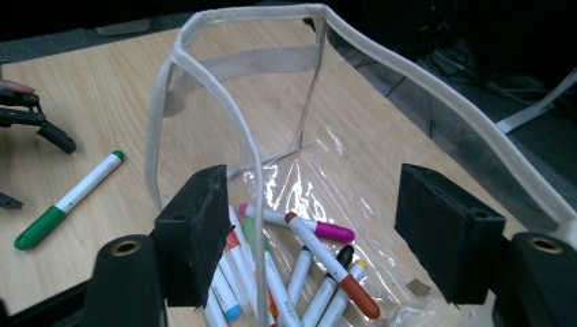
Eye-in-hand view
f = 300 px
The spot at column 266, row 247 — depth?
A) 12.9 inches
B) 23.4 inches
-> A)
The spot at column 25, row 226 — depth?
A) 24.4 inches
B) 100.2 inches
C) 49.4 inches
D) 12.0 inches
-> D)
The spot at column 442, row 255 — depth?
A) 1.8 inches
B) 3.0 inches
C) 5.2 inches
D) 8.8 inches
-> B)
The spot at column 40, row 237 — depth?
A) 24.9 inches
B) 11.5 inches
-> B)
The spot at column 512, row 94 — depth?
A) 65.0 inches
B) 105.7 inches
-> A)
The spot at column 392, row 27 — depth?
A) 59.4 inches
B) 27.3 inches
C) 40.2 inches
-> A)
